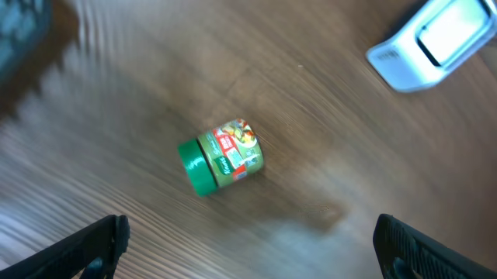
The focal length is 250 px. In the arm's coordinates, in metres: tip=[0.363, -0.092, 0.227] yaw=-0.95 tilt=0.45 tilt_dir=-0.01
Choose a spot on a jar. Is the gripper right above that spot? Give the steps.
Jar: at (221, 156)
Going straight down, the gripper lands at: (201, 156)
Error right in the image ≈ 0.021 m
Error up in the image ≈ 0.001 m
Image right, in the arm's axes = (cos(yaw), sin(yaw)) = (cos(-0.95), sin(-0.95)) = (0.582, -0.813)
Image up, in the arm's axes = (-sin(yaw), cos(yaw)) = (0.813, 0.582)
Move = error right * image right + error up * image up = 0.021 * (0.582, -0.813) + 0.001 * (0.813, 0.582) = (0.013, -0.016) m
Target = tip + move = (0.363, -0.092) + (0.013, -0.016) = (0.376, -0.108) m
Distance to move = sqrt(0.013^2 + (-0.016)^2) = 0.021 m
Lined up (within 0.02 m)? 0.021 >= 0.02, so no
